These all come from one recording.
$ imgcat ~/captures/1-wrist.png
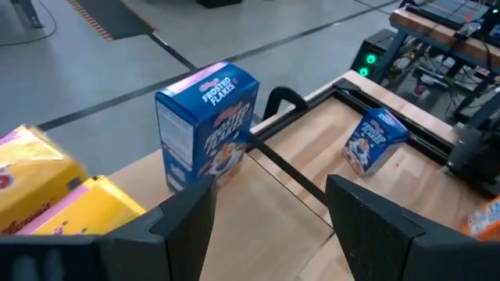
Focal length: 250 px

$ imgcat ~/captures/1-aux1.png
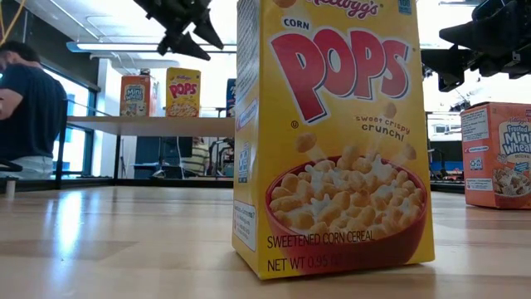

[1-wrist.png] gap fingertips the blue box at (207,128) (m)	0.08
